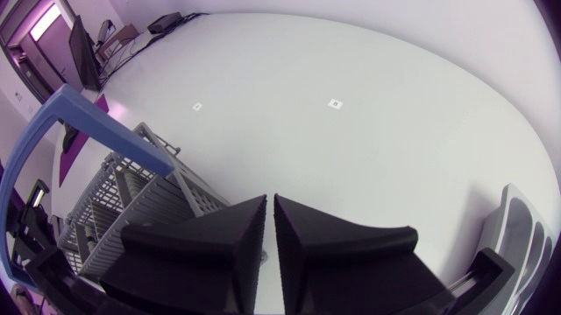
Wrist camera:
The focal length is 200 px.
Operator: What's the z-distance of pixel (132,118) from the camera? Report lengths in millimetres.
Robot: About 389 mm
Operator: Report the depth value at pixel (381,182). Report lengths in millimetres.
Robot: About 198 mm
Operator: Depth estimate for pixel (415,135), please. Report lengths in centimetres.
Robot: About 21.3 cm
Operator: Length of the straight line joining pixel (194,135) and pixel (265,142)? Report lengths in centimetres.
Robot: About 12.3 cm
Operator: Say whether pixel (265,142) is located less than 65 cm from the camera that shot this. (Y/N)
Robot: Y
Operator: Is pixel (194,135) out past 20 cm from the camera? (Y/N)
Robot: Y
